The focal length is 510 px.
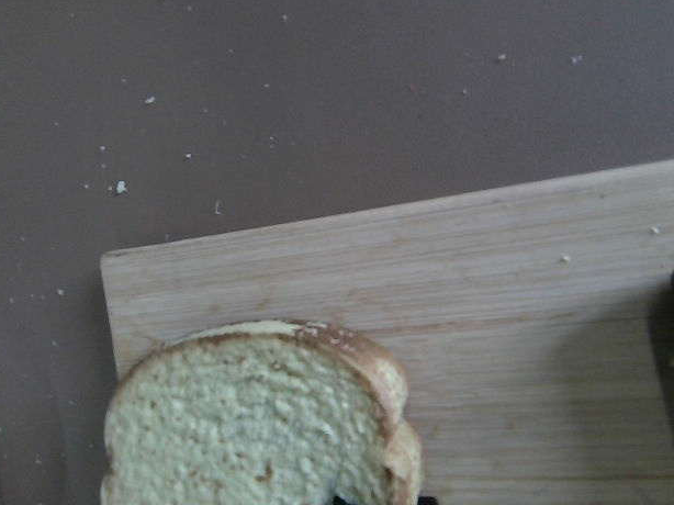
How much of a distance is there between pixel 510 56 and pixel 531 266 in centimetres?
7.0

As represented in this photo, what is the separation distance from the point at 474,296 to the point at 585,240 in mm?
35

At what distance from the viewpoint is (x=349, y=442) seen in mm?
128

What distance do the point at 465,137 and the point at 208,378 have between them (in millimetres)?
112

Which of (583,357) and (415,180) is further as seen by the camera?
(415,180)

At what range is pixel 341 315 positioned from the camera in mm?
167

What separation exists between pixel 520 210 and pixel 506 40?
5.9 centimetres

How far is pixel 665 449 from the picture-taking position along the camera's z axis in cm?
14.2

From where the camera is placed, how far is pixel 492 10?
0.167 metres

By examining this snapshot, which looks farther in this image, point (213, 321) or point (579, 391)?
point (213, 321)

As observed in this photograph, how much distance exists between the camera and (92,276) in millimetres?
216

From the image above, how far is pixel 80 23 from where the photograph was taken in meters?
0.212

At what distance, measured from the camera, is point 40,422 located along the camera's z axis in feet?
0.743

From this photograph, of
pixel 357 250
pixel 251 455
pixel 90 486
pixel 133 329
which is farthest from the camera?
pixel 90 486

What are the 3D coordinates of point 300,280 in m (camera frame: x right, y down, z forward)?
(-0.012, 0.009, 0.171)

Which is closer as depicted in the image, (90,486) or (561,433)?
(561,433)

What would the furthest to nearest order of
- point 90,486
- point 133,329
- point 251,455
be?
point 90,486 → point 133,329 → point 251,455

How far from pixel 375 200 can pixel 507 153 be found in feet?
0.153

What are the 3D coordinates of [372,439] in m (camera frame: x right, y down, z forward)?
(0.009, 0.047, 0.127)

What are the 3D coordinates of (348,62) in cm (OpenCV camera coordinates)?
(0.4, -6.8, 18.1)

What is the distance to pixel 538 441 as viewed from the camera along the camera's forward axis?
0.497 feet

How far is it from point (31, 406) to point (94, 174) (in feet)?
0.356

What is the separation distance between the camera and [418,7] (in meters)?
0.173
